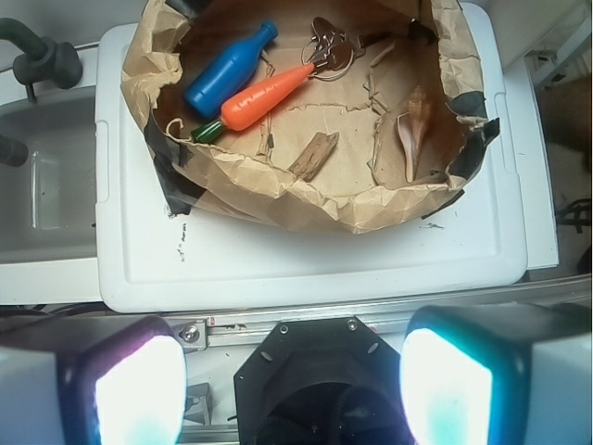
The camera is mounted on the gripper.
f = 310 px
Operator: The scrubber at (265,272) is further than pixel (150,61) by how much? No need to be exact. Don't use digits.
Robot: Can't see any scrubber
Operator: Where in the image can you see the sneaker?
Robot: Can't see any sneaker
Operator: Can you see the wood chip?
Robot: Yes
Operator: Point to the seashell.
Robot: (413,134)
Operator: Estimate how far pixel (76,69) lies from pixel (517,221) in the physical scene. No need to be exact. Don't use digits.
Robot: Nineteen inches
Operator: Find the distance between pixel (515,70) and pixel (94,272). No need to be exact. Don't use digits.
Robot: Nineteen inches
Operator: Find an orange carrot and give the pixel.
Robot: (268,95)
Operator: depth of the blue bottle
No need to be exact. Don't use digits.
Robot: Eleven inches
